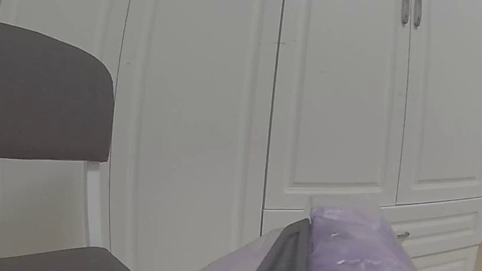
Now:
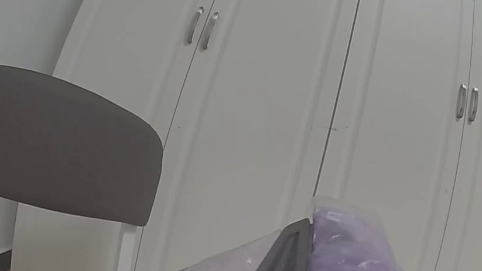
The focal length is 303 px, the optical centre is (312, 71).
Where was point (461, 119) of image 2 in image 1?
[406, 25]
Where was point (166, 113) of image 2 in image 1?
[112, 51]
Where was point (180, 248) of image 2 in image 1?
[149, 185]
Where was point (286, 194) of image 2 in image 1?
[244, 113]
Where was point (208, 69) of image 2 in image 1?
[149, 1]
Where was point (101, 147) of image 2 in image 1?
[49, 84]
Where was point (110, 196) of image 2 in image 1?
[67, 134]
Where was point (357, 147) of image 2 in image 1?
[307, 58]
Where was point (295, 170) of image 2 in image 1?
[249, 88]
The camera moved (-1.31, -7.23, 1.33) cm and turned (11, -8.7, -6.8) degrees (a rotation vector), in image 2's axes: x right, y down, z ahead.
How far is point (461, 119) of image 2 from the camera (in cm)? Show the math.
In image 1: (406, 25)
Lens distortion: too large to triangulate
Depth by eye ≈ 84.4 cm
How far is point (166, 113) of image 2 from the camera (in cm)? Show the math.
In image 1: (112, 51)
Lens distortion: too large to triangulate
Depth by eye ≈ 72.9 cm
